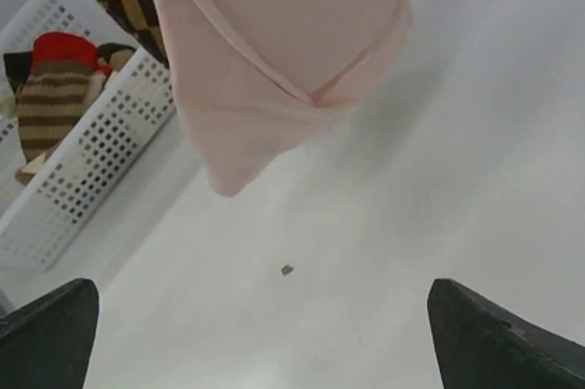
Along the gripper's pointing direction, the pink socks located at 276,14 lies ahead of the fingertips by 160 millimetres.
